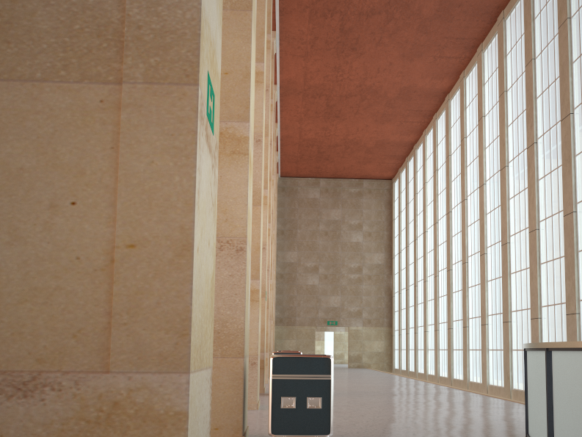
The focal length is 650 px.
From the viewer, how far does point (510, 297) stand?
28.1m

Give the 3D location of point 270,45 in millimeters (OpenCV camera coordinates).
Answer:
(-782, -6690, 26210)

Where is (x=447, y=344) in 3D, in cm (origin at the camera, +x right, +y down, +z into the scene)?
(953, 763, 3875)

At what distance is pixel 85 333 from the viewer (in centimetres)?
451

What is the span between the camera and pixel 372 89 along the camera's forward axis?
40210mm

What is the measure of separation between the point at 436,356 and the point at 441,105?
16158mm

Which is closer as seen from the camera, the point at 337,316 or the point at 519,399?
the point at 519,399

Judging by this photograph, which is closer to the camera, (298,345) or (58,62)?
(58,62)

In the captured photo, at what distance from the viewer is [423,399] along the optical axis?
21329 mm

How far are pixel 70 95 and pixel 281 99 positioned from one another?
124 ft

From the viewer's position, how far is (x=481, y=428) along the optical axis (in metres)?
13.3

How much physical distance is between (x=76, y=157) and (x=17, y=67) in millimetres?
786

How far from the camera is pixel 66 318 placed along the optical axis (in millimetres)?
4533

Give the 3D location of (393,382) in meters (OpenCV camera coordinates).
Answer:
(5.28, 8.40, 32.59)

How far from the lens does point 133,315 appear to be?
14.8ft

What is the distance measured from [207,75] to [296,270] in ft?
176

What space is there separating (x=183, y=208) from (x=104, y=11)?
5.20 feet

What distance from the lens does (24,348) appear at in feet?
14.7

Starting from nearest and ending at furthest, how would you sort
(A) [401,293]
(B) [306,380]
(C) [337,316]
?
(B) [306,380] → (A) [401,293] → (C) [337,316]

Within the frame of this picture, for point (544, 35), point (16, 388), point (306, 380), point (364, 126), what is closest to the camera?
point (16, 388)

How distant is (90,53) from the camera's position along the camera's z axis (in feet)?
16.1

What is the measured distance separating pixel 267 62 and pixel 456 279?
59.6 ft

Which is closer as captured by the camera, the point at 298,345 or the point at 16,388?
the point at 16,388
